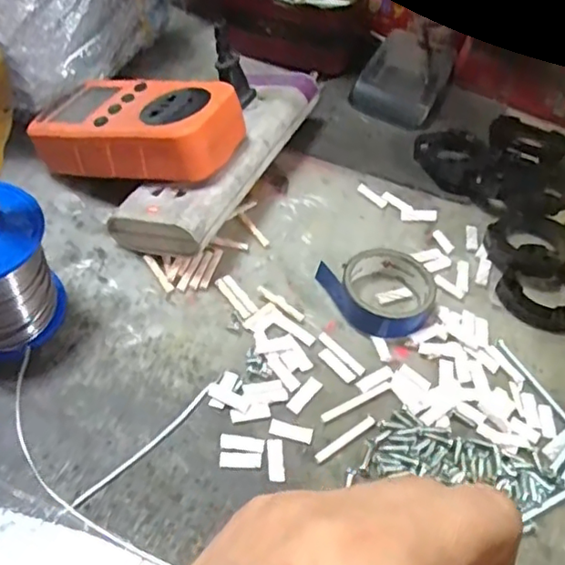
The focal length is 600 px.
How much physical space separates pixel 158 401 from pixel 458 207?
0.240 m

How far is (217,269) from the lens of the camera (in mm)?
357

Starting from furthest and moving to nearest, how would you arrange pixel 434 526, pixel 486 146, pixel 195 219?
pixel 486 146 → pixel 195 219 → pixel 434 526

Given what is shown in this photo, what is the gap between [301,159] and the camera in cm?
42.6

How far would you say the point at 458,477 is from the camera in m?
0.285

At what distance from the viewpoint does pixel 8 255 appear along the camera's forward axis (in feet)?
0.892

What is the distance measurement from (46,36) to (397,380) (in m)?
0.305

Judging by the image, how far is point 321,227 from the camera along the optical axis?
15.23 inches

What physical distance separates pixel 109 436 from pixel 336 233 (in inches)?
7.28

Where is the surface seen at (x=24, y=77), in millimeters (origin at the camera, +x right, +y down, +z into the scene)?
(-171, -136, 399)

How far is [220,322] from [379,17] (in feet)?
1.091

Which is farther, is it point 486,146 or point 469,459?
point 486,146

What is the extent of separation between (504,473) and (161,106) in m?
0.270

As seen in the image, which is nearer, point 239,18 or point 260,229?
point 260,229

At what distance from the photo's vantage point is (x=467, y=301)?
0.361 metres

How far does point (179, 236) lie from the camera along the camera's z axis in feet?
1.074

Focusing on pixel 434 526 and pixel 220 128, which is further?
pixel 220 128

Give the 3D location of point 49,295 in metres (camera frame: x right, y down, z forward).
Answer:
(-0.122, 0.007, 0.316)

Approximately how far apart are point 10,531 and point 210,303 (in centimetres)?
15.1

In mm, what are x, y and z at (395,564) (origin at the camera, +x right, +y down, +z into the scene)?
(24, 61, 131)

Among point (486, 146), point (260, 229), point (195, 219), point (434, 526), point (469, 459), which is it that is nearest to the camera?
point (434, 526)

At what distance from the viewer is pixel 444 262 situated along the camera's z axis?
0.375 m

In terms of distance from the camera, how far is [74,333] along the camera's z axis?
1.051 feet
